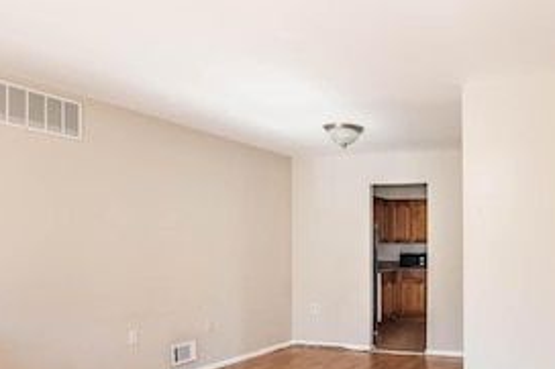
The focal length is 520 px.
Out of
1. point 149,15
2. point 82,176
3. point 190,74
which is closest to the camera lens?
point 149,15

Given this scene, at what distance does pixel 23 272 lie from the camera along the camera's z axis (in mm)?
4289

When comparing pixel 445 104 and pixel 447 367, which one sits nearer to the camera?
pixel 445 104

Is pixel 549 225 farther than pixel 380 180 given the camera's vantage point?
No

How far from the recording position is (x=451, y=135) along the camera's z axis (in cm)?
543

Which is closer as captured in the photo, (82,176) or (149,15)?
(149,15)

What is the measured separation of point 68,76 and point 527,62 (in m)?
3.16

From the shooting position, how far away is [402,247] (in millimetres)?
9056

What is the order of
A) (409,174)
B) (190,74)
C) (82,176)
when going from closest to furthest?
(190,74) < (82,176) < (409,174)

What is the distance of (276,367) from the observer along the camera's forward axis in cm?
569

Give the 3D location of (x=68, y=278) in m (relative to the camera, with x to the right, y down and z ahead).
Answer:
(-1.52, 0.77, 4.56)

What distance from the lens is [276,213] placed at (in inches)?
272

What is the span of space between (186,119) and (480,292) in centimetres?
321

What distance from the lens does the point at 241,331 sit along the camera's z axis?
6.17 meters

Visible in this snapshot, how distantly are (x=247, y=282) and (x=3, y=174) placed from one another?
2.77m

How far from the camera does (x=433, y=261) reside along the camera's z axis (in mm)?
6110

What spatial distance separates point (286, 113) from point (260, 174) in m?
1.87

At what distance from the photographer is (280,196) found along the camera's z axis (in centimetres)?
701

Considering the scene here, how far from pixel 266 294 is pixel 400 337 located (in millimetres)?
2071

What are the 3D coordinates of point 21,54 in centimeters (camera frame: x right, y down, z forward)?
(-147, -74, 395)

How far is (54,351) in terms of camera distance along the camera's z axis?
4.38 metres

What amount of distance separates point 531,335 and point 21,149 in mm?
3845

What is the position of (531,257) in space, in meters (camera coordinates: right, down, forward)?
(1.75, 0.49, 3.30)
